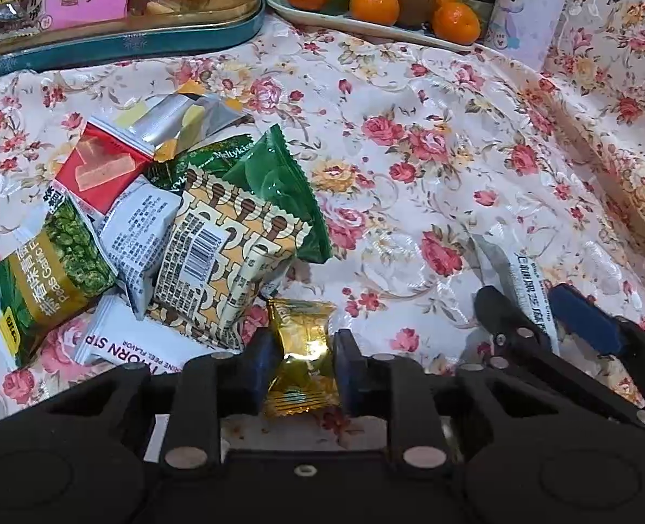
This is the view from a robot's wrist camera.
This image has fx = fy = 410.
The distance between the lens and the teal tin near [86, 48] is 20.4 cm.
Of the surface at [487, 141] and the surface at [300, 181], the lower depth value goes to the surface at [300, 181].
A straight line from the small gold-wrapped candy near [303, 352] to the teal tin near [86, 48] would be 23.4 cm long.
Weighing the surface at [334, 125] against the small gold-wrapped candy near [303, 352] for camera distance, the nearer is the small gold-wrapped candy near [303, 352].
The surface at [581, 291] lies at roughly 21.6 cm from the camera.
From where the picture was taken, the surface at [97, 249] is about 14.8 cm away.
Of the surface at [328, 480] and the surface at [168, 319], the one nearer the lens is the surface at [328, 480].
Straight-line distance, the surface at [487, 141] to the surface at [334, 125]: 10.9 cm.
